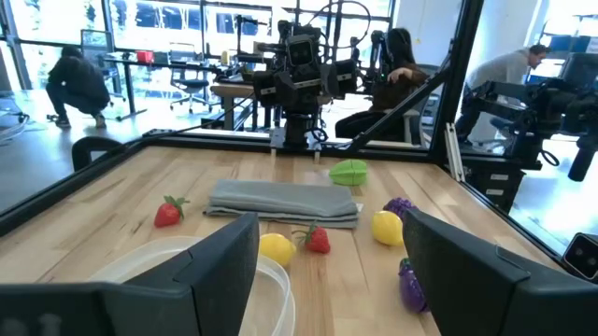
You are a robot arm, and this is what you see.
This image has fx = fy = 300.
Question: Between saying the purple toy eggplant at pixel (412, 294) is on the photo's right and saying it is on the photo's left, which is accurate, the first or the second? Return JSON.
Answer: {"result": "the first"}

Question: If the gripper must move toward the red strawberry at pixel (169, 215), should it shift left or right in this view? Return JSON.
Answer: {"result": "left"}

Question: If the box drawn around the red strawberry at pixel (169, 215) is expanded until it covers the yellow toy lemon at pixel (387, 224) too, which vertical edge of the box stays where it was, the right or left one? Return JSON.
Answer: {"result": "left"}

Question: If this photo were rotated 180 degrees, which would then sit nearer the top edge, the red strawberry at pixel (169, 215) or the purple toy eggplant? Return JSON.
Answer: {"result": "the purple toy eggplant"}

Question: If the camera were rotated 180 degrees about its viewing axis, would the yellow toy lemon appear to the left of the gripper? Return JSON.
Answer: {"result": "yes"}

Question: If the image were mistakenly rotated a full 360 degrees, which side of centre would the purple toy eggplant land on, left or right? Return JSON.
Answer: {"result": "right"}

